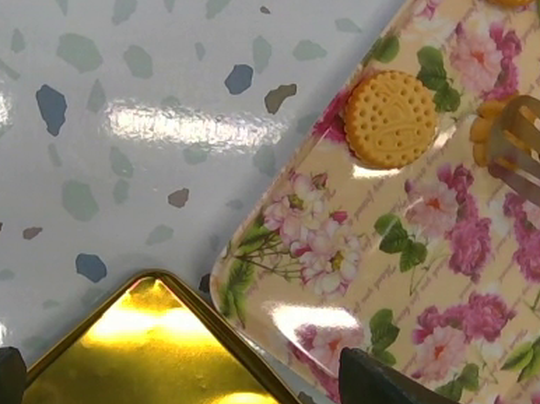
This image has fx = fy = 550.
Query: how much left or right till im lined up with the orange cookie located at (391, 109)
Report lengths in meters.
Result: right 0.099
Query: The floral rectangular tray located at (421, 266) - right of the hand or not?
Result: Yes
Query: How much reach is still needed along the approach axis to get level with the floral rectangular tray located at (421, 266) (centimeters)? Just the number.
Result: 11.6
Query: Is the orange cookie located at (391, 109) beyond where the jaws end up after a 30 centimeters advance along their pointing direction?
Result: No
